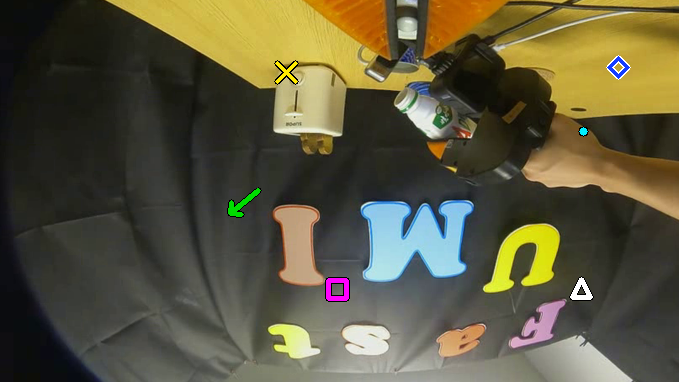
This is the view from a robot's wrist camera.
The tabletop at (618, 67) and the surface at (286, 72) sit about 66.0cm from each other.
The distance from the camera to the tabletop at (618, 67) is 21.6cm.
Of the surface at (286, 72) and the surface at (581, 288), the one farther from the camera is the surface at (581, 288).
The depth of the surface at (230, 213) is 83.0cm.
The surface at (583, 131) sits 17.2cm from the camera.
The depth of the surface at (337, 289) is 86.3cm.
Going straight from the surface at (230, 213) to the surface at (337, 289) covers 45.1cm.
